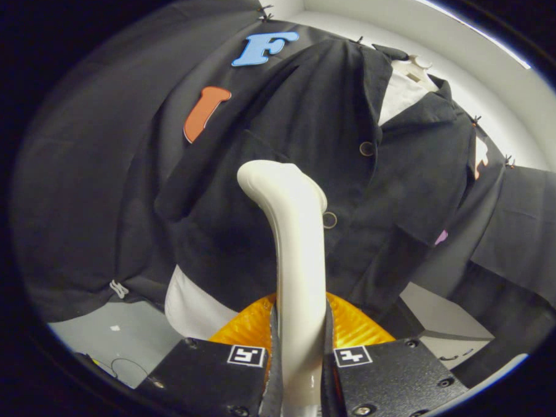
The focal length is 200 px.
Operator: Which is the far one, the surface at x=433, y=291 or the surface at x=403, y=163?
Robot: surface at x=433, y=291
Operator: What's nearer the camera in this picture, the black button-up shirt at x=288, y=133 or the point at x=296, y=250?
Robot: point at x=296, y=250
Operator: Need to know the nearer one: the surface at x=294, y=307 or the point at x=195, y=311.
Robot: surface at x=294, y=307
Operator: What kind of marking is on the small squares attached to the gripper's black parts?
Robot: Black-and-white square marker patterns
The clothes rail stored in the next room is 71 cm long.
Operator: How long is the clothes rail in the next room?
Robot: The clothes rail in the next room is 71 cm long.
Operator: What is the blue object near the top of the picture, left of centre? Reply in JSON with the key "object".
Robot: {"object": "letter F"}
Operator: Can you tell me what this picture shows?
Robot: A gripper holds a white, curved-topped object in front of a dark jacket on a hanger, with dark cloth and colourful letters behind it.
